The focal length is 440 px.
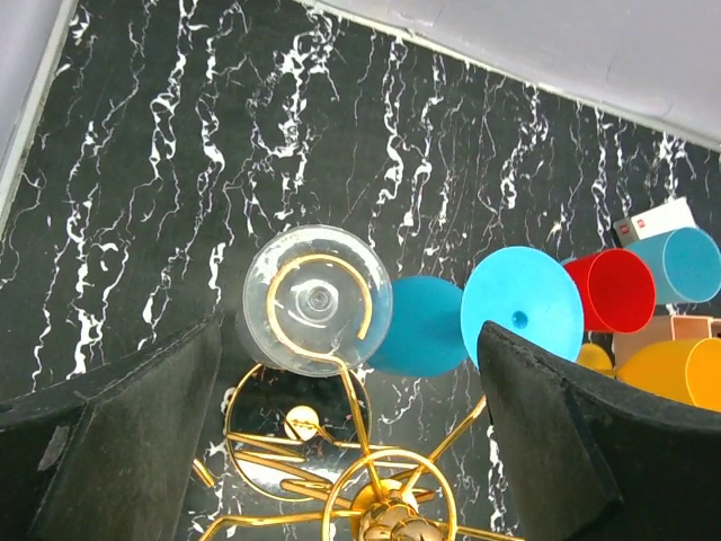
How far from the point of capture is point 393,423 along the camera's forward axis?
50.9cm

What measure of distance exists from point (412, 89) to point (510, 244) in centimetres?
24.5

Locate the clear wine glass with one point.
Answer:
(319, 299)

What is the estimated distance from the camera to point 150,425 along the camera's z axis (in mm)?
97

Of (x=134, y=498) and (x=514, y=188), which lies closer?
(x=134, y=498)

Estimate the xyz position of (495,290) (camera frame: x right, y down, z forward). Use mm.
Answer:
(72, 8, 224)

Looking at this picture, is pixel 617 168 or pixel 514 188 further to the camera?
pixel 617 168

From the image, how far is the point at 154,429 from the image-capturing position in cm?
9.9

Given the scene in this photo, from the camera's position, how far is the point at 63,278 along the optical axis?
438mm

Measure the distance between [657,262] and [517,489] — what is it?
0.442m

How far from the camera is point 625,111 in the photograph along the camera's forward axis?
692mm

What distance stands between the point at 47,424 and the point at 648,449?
8.7cm

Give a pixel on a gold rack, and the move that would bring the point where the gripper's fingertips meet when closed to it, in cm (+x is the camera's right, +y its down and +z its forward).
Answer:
(390,515), offset (1.9, 8.9, 4.7)

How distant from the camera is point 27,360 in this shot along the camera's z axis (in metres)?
0.419

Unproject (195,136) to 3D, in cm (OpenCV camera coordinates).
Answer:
(-17.7, -15.4, 49.7)

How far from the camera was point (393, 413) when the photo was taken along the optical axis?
511 millimetres

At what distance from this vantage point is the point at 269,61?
1.760ft

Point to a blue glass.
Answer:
(423,327)

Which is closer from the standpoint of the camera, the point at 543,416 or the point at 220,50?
the point at 543,416

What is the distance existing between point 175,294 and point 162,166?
0.142 meters
